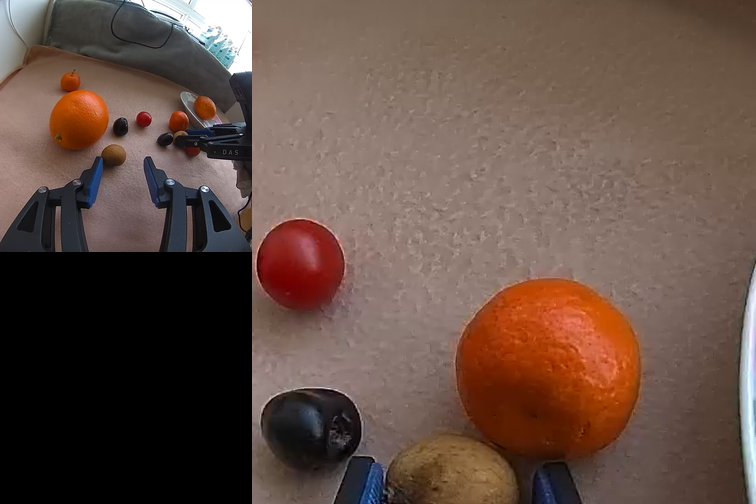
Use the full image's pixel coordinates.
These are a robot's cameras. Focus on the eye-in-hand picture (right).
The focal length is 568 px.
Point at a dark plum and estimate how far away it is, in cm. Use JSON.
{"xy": [310, 430], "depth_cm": 12.4}
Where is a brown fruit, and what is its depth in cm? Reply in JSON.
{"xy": [453, 491], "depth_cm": 11.2}
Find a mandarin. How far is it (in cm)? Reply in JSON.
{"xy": [546, 368], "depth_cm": 10.9}
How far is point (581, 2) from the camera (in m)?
0.20
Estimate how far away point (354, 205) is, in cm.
17.1
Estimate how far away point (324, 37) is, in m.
0.21
